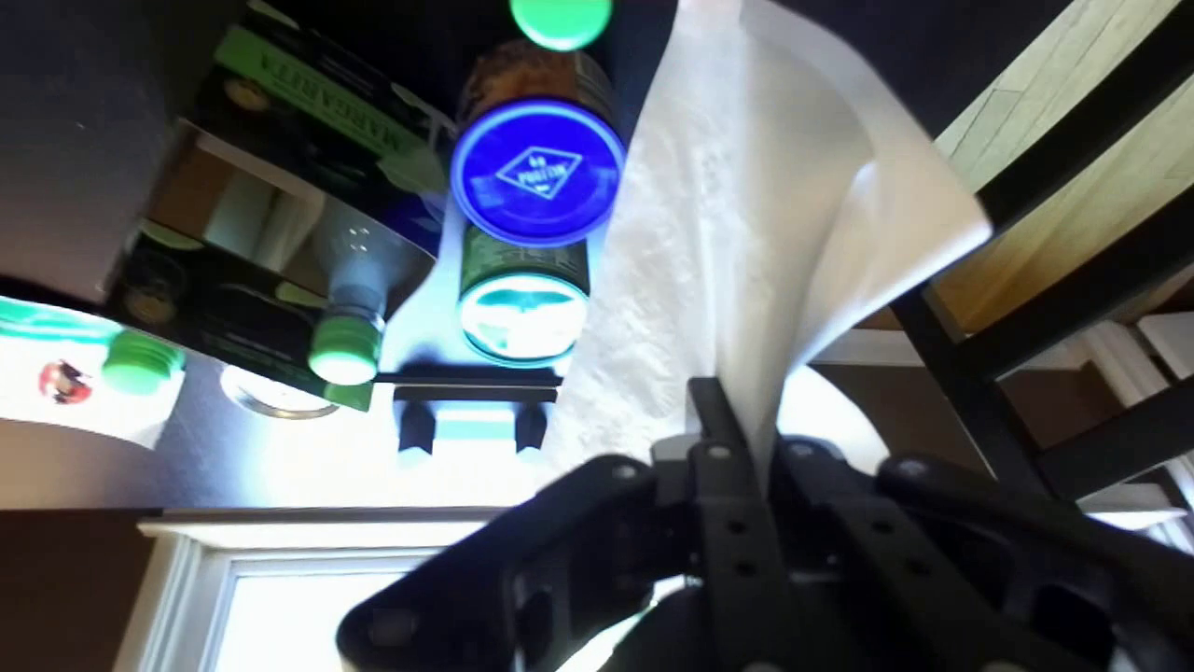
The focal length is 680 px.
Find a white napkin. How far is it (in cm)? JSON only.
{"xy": [798, 208], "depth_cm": 14.6}
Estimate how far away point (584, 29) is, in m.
0.29
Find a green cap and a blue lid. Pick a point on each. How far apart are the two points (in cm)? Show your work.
Green cap: pixel (346, 346), depth ≈ 27.2 cm
Blue lid: pixel (541, 152), depth ≈ 33.1 cm
Difference in the image plane ≈ 11.8 cm
Depth difference = 33.1 − 27.2 = 5.9 cm
Straight-line distance = √(difference in the image plane² + depth difference²) = √(11.8² + 5.9²) = 13.2 cm
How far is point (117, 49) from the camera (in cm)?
33.5
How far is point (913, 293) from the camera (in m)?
0.74
